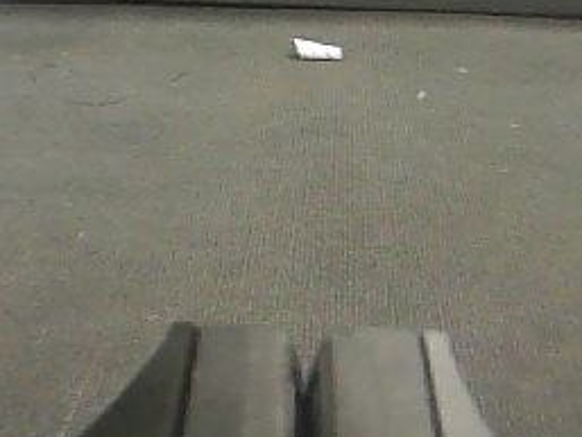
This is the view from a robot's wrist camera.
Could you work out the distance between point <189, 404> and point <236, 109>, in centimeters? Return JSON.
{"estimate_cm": 59.6}
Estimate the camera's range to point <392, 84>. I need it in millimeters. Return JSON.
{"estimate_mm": 748}
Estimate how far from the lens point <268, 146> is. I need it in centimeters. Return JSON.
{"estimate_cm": 63.2}
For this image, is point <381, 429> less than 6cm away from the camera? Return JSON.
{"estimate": false}
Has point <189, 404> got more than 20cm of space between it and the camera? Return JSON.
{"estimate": false}
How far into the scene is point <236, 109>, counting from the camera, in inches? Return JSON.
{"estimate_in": 27.1}
